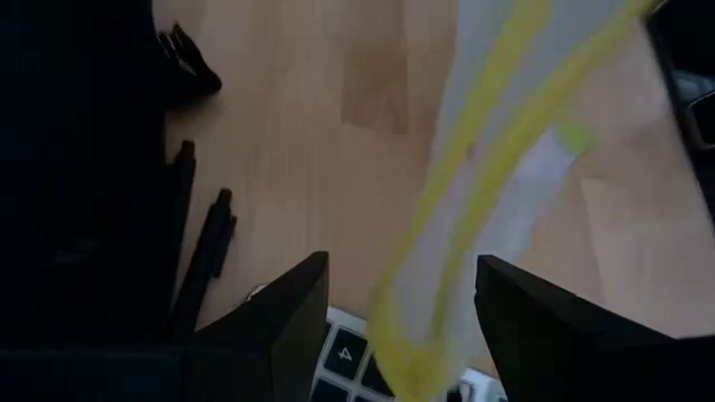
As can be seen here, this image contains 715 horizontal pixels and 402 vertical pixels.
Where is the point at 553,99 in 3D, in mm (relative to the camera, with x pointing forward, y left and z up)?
(282, -152, 82)

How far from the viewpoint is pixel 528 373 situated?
0.073 metres

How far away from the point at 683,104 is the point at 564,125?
0.396 ft

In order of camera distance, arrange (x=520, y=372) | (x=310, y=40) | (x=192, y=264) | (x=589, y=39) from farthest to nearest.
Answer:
(x=589, y=39) > (x=310, y=40) > (x=192, y=264) > (x=520, y=372)

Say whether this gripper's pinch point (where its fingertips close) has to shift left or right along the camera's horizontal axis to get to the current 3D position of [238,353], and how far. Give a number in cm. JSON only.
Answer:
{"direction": "left", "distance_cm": 2.5}

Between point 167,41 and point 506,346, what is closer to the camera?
point 506,346

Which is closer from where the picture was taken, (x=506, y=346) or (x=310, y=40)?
(x=506, y=346)

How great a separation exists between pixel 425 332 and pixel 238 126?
14.9 cm

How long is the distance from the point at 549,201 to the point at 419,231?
10.4cm

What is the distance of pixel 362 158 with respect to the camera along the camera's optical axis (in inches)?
8.50

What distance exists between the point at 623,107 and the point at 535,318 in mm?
323

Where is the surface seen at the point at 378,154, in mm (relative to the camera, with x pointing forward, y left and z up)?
(220, -11, 30)

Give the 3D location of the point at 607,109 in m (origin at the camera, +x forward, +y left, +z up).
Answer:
(0.300, -0.207, 0.079)

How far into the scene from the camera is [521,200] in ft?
0.783

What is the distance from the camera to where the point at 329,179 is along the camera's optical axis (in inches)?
8.06

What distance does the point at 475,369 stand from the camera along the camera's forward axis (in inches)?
7.08

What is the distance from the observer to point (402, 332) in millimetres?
182

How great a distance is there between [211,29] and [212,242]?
13.2 centimetres

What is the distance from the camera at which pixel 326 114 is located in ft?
0.719

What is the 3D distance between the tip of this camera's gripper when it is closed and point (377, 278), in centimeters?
8.6

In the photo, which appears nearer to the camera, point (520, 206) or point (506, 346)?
point (506, 346)

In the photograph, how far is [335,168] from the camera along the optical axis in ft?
0.683

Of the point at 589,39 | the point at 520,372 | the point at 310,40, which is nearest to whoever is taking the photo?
the point at 520,372

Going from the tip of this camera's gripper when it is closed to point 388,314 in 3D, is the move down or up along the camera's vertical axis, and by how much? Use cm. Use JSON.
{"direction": "down", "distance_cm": 3.7}

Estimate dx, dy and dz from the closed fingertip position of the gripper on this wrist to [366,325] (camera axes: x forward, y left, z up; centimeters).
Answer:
(6.9, 0.7, -4.1)

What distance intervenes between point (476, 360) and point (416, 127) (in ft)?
0.464

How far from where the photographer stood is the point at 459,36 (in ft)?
0.906
